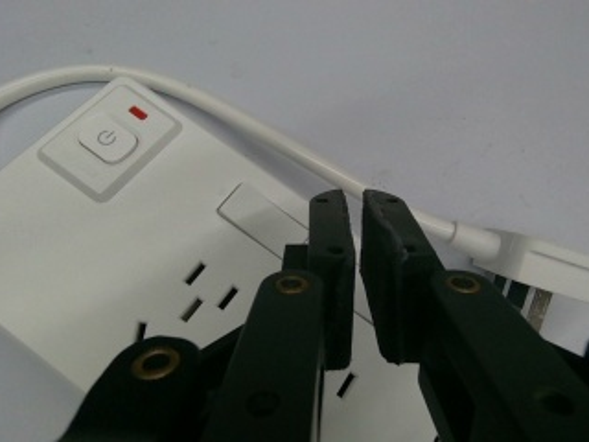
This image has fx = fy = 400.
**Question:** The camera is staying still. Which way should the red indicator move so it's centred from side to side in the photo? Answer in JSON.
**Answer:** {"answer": "right"}

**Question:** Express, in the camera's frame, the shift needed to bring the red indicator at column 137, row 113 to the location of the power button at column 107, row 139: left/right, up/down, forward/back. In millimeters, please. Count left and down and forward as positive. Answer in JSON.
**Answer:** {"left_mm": 7, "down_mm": 10, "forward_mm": -6}

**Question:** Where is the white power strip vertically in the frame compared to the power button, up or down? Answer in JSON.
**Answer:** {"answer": "down"}

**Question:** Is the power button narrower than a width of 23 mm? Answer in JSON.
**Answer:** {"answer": true}

